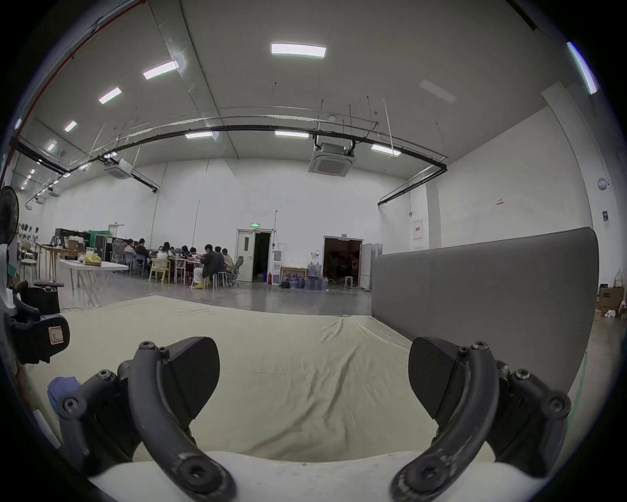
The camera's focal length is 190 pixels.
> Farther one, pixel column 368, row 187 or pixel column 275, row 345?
pixel column 368, row 187
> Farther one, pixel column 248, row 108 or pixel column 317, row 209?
pixel column 317, row 209
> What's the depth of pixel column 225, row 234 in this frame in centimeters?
696
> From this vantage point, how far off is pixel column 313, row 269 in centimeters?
702
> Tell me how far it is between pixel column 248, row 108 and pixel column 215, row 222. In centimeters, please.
456
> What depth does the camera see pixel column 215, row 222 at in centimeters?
692
